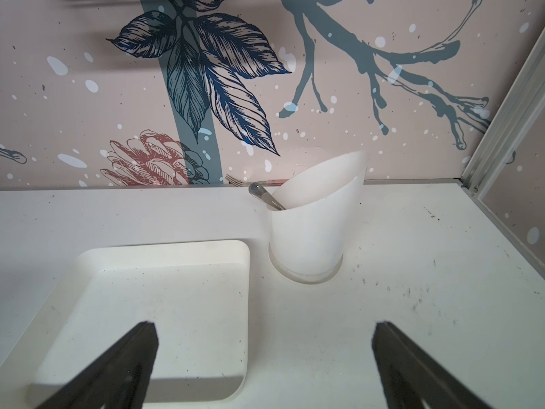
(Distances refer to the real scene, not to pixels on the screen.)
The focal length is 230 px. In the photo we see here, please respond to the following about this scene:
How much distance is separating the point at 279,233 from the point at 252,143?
25.6cm

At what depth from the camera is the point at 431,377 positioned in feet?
0.222

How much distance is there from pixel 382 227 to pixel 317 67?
0.298m

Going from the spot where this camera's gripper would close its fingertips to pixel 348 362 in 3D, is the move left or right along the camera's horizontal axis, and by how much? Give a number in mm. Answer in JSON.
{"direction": "right", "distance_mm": 94}

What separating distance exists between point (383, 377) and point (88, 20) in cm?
55.8

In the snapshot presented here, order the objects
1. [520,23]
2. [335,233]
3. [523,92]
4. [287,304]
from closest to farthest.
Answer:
1. [335,233]
2. [287,304]
3. [520,23]
4. [523,92]

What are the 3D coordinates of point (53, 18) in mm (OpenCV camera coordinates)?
(-358, -283, 354)

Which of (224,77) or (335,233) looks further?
(224,77)

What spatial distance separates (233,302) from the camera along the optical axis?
0.327 metres

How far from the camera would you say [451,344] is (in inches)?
11.76

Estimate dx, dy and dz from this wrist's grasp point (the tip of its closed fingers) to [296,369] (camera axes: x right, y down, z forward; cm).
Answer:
(3.2, 13.1, 17.7)

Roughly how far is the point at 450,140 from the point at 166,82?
592 mm

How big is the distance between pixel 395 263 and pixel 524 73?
0.378m

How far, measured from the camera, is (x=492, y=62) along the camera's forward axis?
1.385 ft

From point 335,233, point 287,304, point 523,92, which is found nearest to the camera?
point 335,233

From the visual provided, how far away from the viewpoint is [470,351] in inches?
11.56

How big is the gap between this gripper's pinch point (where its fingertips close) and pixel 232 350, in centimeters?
22.6

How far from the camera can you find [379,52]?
40.7 cm

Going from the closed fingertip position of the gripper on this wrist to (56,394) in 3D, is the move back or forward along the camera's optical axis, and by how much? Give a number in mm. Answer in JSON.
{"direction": "back", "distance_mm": 36}

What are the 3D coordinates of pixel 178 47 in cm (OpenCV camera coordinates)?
(-16.4, -25.4, 38.8)

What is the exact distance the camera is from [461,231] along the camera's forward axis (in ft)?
1.426

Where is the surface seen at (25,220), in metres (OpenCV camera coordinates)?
(-0.510, 0.030, 0.446)

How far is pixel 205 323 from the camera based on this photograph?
11.99 inches

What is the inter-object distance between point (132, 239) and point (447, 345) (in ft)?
1.643

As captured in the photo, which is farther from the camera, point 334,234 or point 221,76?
point 221,76

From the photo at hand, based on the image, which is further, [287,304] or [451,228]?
[451,228]

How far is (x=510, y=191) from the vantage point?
0.485 metres
